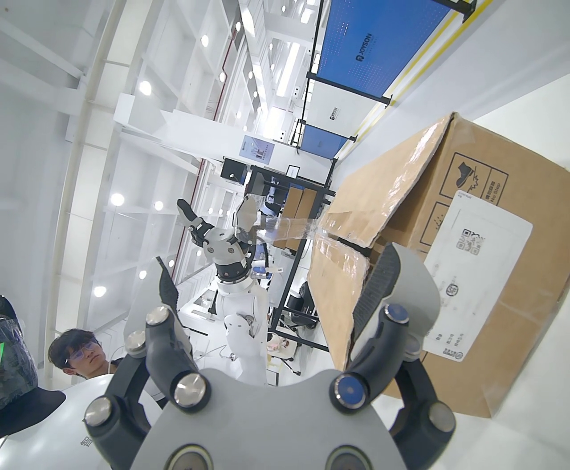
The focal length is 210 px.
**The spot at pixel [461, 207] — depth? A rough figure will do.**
about 0.16 m

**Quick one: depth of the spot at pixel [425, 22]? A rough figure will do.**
about 1.66 m

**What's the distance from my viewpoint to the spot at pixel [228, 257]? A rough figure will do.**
about 0.37 m

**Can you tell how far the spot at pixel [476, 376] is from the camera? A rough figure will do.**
about 0.18 m

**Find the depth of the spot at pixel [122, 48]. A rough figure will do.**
about 2.88 m

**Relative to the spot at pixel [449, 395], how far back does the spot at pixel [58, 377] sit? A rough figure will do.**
about 2.73 m

